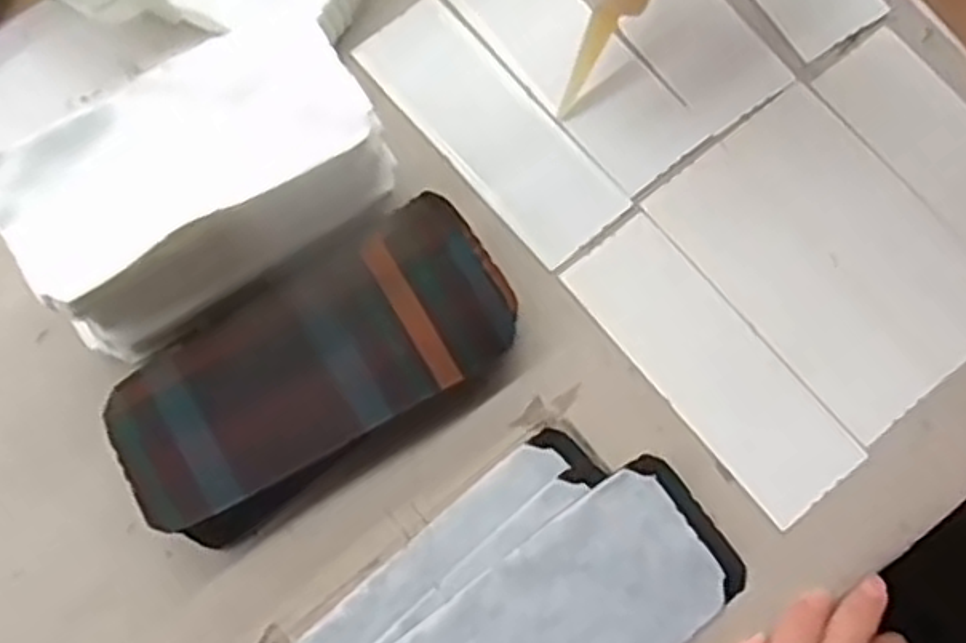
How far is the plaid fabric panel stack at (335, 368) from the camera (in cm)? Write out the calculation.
Opposite edges: (132, 496), (493, 259)
Actual size ~ 18.6 cm
Size in pixels = sqrt((493 - 132)**2 + (496 - 259)**2) = 432 px
Focal length ~ 960 px
Distance = focal length * actual size / size in pixels = 960 * 18.6 / 432 = 41.3 cm
